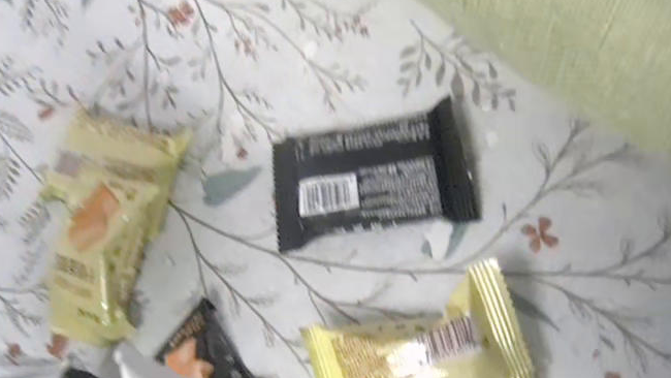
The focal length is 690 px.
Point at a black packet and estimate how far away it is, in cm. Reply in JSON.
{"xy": [373, 176], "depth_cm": 30.3}
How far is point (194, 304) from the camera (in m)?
0.329
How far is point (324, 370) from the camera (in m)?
0.279
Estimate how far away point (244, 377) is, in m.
0.303
